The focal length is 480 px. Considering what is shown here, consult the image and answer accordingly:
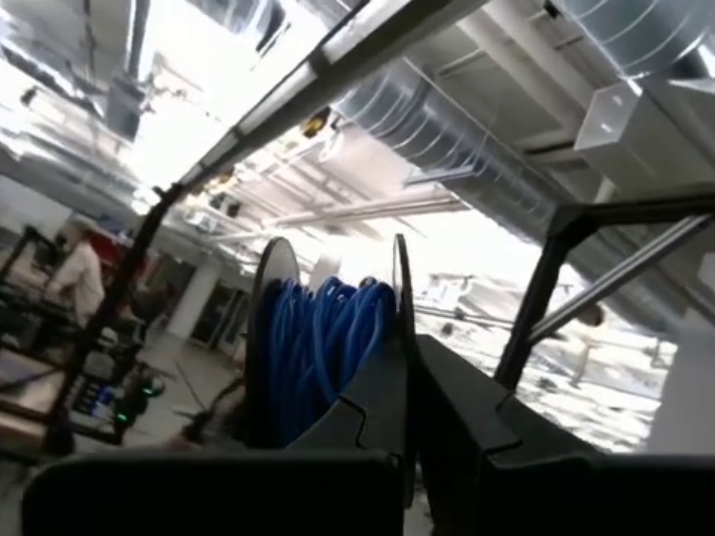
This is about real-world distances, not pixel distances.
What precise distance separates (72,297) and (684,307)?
4253 mm

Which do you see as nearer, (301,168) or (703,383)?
(703,383)

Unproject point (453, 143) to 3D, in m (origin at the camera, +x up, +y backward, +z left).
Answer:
(0.713, -2.770, -0.551)

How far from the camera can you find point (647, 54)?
1.445m

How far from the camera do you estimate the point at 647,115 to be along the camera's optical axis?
169.8 centimetres

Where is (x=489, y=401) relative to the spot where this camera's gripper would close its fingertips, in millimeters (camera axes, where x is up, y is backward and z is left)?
(0, 38, -9)

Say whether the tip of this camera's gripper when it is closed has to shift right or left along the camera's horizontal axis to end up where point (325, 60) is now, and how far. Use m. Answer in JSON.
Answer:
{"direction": "left", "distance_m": 0.125}

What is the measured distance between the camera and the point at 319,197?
17.461 feet

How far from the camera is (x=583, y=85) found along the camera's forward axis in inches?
90.30

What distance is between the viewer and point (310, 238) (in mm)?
5734

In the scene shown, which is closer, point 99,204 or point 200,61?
point 200,61

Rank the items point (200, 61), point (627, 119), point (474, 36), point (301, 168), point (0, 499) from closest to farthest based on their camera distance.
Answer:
point (627, 119)
point (474, 36)
point (0, 499)
point (200, 61)
point (301, 168)

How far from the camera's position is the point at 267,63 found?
2562 mm

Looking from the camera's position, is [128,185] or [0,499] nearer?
[0,499]

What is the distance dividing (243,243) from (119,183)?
4.815ft

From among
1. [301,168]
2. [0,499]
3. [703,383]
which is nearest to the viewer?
[0,499]

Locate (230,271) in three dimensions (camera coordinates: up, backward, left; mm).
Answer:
(-44, -5569, 1468)

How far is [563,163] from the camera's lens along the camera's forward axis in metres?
3.040

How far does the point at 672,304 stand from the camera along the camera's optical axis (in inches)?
135.34

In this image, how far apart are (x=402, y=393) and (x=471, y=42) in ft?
8.743

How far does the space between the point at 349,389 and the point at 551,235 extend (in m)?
0.789

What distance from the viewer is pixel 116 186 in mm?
5238

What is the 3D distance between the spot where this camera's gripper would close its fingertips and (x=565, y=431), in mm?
50

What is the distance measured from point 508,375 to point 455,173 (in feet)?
7.553

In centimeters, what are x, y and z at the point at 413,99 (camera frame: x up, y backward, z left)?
(91.1, -260.3, -30.1)

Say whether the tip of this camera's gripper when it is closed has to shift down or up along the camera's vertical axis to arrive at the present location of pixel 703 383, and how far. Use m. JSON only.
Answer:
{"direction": "down", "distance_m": 0.731}

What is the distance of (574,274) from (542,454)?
12.271 feet
